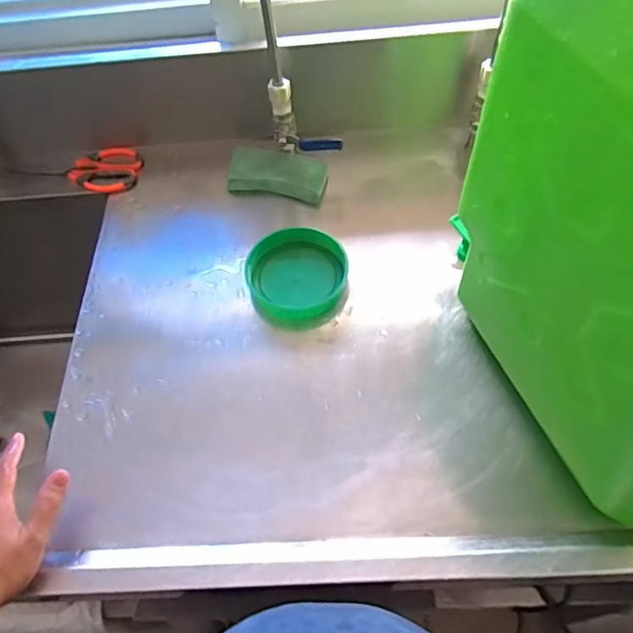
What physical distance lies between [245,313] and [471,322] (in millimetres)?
260

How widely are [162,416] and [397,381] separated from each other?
10.10 inches

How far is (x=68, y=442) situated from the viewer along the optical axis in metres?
0.57

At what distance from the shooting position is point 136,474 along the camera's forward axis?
0.58m

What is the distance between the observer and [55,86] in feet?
2.51

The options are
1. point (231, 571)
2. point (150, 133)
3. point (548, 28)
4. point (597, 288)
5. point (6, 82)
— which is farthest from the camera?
point (150, 133)

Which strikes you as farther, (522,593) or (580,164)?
(522,593)

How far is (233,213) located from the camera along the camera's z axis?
0.75m

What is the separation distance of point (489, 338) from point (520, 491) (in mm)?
149

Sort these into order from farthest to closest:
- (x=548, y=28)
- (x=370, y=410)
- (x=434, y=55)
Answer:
(x=434, y=55) > (x=370, y=410) > (x=548, y=28)

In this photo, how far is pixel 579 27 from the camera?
324 mm

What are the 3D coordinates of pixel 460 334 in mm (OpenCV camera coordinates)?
(160, 18, 629)

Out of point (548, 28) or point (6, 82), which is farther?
point (6, 82)

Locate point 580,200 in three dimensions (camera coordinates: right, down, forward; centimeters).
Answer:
(17.4, -7.8, 36.8)

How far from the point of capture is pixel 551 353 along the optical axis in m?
0.47

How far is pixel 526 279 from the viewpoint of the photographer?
455mm

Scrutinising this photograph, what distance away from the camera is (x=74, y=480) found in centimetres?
56.5

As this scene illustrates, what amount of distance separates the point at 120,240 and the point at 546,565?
1.952ft

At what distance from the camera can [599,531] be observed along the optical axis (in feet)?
1.73

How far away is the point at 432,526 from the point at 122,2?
30.33 inches

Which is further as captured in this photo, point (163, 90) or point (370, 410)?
point (163, 90)

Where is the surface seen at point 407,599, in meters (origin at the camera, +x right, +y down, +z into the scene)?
(0.133, 0.418, 0.861)

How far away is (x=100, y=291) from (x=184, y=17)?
0.42 meters
